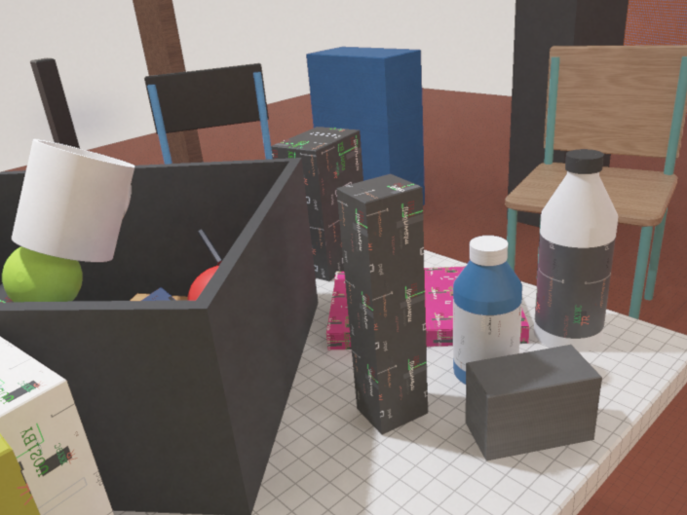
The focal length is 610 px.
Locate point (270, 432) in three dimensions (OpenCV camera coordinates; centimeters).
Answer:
(-5.8, 13.9, 48.0)

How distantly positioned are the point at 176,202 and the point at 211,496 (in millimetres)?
331

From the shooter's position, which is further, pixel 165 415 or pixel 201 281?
pixel 201 281

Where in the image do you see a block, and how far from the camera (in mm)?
[531,401], 436 mm

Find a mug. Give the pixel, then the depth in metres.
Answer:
[72,202], 0.498 metres

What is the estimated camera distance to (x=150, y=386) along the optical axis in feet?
1.257

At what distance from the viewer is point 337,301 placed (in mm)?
652

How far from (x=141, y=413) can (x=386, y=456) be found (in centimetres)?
18.7

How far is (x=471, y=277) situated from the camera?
50.0cm

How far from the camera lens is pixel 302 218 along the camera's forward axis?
617 mm

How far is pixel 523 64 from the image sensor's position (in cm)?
255.8

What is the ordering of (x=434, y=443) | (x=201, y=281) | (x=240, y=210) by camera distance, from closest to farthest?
(x=434, y=443)
(x=201, y=281)
(x=240, y=210)

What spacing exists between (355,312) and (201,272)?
0.903ft

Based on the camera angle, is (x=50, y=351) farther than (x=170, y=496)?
No

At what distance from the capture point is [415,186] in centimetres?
42.2

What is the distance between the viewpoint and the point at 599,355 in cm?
56.0

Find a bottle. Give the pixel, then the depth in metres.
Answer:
(485, 306), 0.493 metres

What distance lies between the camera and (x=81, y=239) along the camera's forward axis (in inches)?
19.98

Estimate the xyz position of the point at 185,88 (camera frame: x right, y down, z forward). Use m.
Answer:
(-0.571, -0.613, 2.212)

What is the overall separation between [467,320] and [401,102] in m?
2.455
